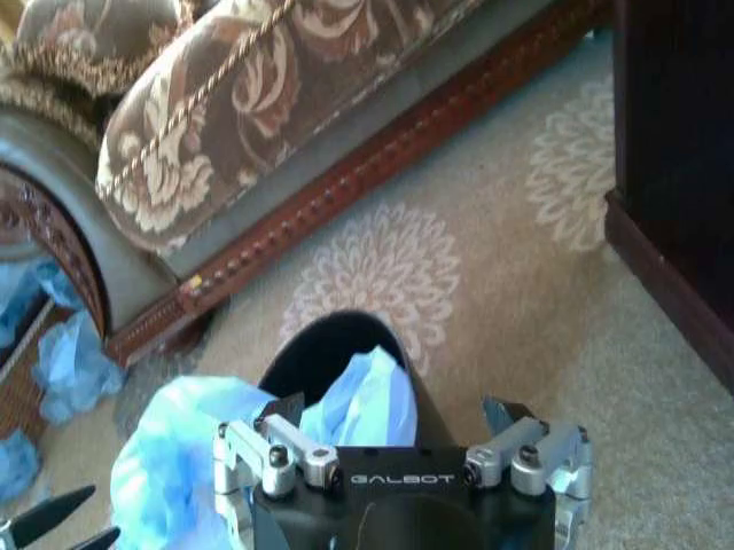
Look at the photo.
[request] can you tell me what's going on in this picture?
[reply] a robot gripper is over a carpeted floor near a patterned sofa, with a dark bin and some light blue plastic bags around it.
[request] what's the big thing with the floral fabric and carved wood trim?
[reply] it's a sofa.
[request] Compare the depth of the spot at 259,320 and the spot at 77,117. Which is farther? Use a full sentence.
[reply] Comparing how far the spot at 259,320 and the spot at 77,117 are from the camera, the farther is the spot at 259,320.
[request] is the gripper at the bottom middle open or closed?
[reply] it's open
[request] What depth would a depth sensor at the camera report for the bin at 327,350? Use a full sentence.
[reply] The bin at 327,350 has a depth from the camera of 47.2 centimetres.
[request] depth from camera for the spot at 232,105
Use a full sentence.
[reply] The spot at 232,105 sits 66.7 centimetres from the camera.
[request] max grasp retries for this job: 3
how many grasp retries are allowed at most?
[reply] 3 retries
